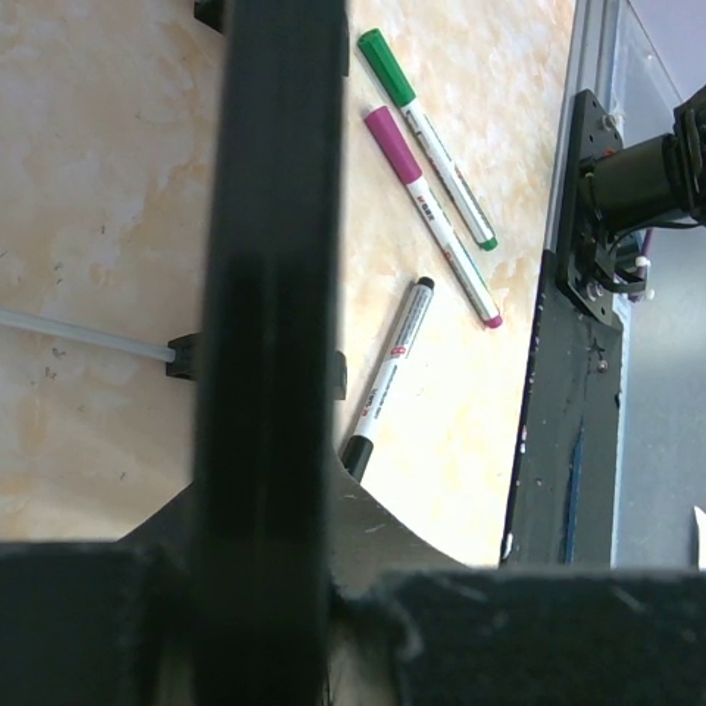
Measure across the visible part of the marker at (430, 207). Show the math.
Real size ≈ 14.0 cm
Opposite edges: (374, 110), (499, 325)
Size in pixels = √((499 − 374)² + (325 − 110)²) = 249 px
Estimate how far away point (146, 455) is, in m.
0.22
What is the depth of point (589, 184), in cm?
47.2
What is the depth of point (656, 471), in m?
0.50
